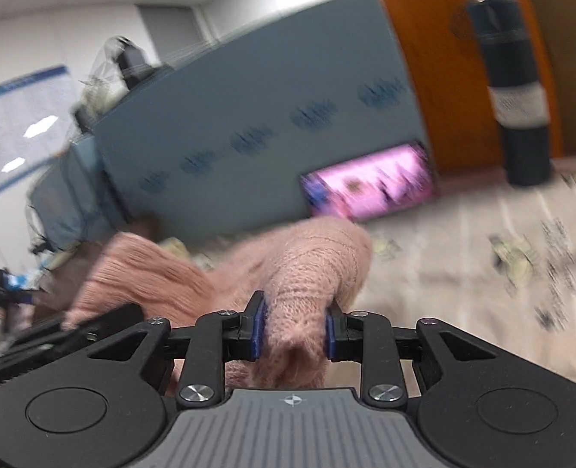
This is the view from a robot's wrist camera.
Depth reading at the spot at <114, 462>?
Answer: 3.6 centimetres
is the spot at <198, 354> closer than 10 centimetres to the camera
True or false?
Answer: True
depth from camera for the spot at <438, 145>
Answer: 39.2 centimetres
